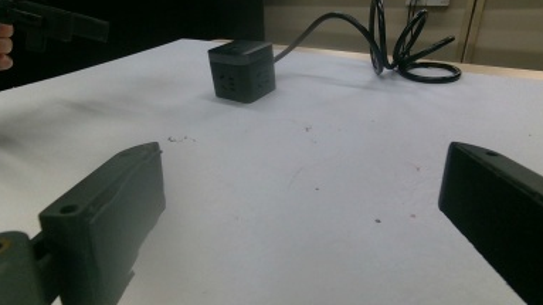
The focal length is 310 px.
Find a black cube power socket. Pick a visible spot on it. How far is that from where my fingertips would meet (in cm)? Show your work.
Where the fingertips would meet: pixel (297, 152), depth ≈ 11.2 cm
Black cube power socket: pixel (241, 60), depth ≈ 33.0 cm
Ahead = object depth − fingertip depth = 33.0 − 11.2 = 21.8 cm
Right of the fingertips ≈ -4.2 cm
Down from the fingertips ≈ -8.6 cm
Straight-line distance = √(ahead² + right² + down²) = √(21.8² + (-4.2)² + (-8.6)²) = 23.8 cm
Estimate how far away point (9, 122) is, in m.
0.357
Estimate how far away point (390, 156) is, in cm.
24.3
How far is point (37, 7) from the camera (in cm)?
25.3
